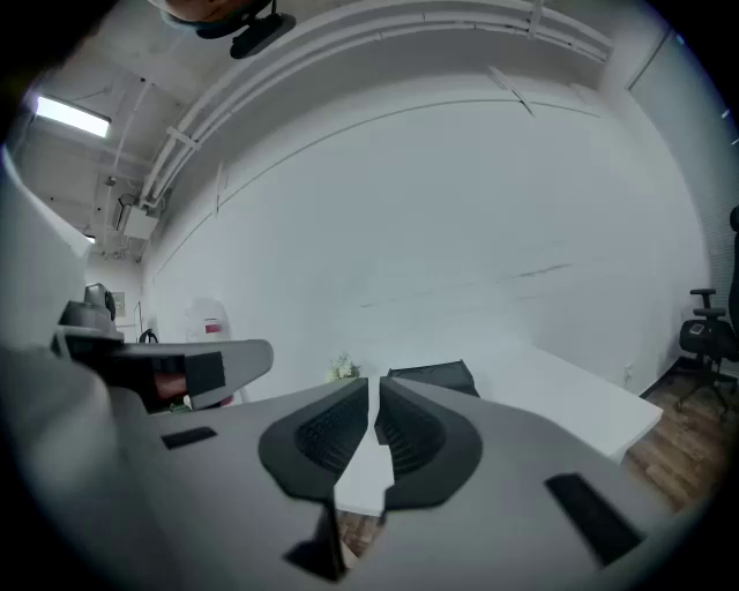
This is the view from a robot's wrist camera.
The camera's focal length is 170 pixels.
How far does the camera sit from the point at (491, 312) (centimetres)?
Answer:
I'd estimate 63.0 centimetres.
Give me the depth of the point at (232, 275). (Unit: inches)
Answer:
Estimated at 41.0 inches.
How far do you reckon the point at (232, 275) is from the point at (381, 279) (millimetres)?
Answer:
It comes to 1064 millimetres.
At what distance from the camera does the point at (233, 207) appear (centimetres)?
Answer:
Depth: 107.1 centimetres.
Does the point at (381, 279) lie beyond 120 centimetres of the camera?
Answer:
no
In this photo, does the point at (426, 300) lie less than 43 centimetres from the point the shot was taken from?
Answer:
no
